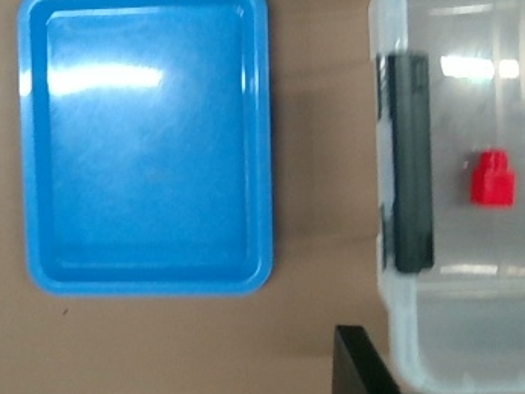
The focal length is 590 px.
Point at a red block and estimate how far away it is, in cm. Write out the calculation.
Location: (493, 180)
Opposite edges: (493, 149), (493, 206)
Span in the image = 206 - 149 = 57 px
True span: about 5.7 cm
Depth = focal length * true span / span in the image = 590 * 5.7 / 57 = 59.0 cm
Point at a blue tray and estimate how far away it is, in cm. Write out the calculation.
Location: (146, 73)
Opposite edges: (24, 141), (268, 135)
Span in the image = sqrt((268 - 24)^2 + (141 - 135)^2) = 244 px
True span: about 26.2 cm
Depth = focal length * true span / span in the image = 590 * 26.2 / 244 = 63.4 cm
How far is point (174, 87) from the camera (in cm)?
64.7
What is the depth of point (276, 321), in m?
0.653
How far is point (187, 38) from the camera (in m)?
0.644
